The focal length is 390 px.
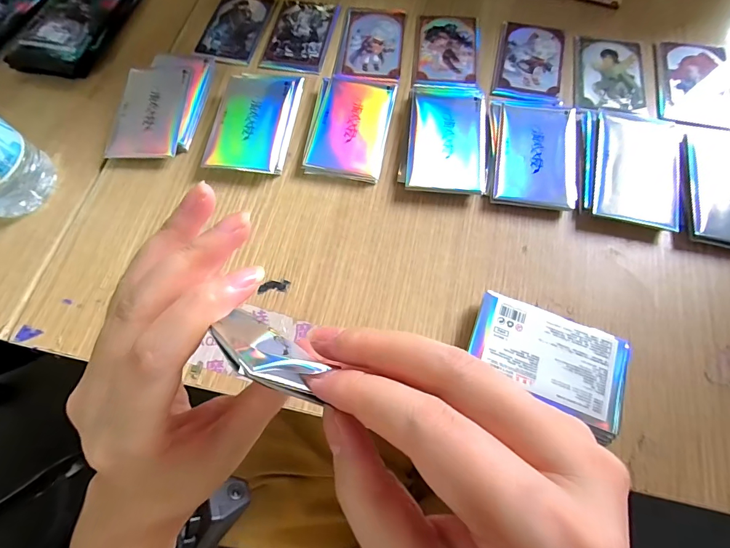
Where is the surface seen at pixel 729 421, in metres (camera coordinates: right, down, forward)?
(0.227, 0.092, 0.243)

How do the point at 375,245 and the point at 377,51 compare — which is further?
the point at 377,51

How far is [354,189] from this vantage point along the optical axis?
31.1 cm

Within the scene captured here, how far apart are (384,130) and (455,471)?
0.946ft

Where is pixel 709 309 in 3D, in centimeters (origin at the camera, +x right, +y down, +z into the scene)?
(23.7, 2.4, 26.9)

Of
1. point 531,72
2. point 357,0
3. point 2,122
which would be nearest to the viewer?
point 2,122

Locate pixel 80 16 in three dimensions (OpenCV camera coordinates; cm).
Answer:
(-27.2, -24.6, 37.3)

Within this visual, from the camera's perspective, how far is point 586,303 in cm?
27.3

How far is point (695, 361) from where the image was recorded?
0.843 ft

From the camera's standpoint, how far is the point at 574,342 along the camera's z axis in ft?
0.82

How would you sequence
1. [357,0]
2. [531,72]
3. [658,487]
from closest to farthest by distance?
[658,487], [531,72], [357,0]

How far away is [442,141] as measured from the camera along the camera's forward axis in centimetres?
31.1

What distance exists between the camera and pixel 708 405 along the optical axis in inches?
9.74

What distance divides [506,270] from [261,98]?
24.7 cm

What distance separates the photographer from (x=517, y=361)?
24.6cm

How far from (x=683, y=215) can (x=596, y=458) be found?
27.0 centimetres

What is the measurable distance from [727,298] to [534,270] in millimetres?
131

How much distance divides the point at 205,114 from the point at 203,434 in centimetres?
28.3

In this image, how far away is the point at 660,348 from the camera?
259mm

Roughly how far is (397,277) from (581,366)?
131mm

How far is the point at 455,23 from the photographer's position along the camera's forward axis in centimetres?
37.9

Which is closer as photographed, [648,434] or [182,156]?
[648,434]

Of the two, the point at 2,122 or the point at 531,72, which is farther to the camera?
the point at 531,72
